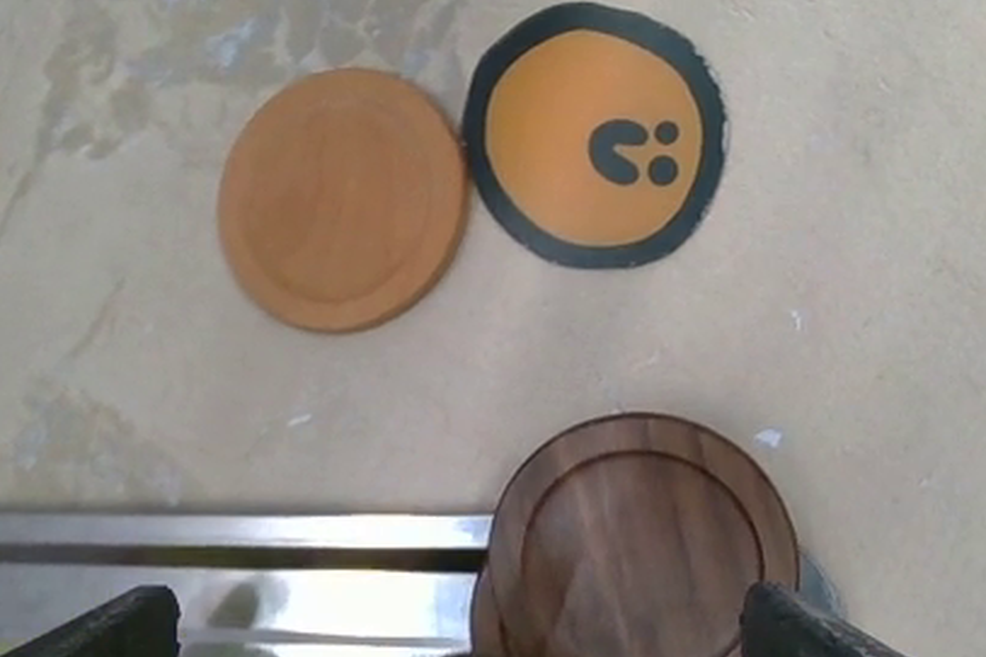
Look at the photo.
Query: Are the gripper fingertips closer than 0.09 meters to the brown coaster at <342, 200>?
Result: no
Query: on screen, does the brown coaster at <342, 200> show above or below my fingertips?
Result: above
